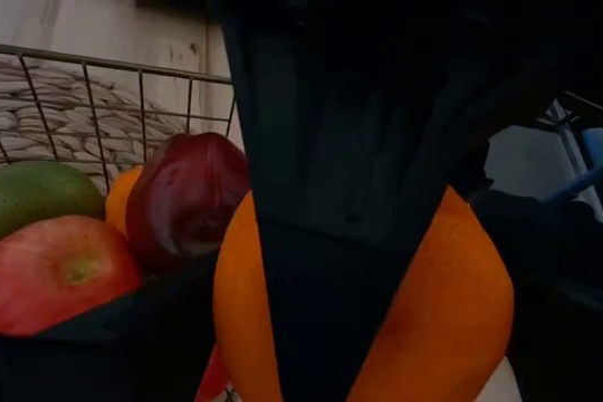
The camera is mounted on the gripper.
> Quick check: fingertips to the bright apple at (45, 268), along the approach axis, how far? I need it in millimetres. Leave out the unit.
55
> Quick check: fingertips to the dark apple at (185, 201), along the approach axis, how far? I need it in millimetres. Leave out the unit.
86
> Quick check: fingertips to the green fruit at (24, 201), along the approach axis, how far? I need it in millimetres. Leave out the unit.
93
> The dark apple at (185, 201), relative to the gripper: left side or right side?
left
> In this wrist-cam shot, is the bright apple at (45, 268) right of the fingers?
No.
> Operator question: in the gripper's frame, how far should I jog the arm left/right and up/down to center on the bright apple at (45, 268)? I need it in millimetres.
147 left, 33 down
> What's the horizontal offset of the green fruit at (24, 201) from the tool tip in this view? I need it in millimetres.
181 left
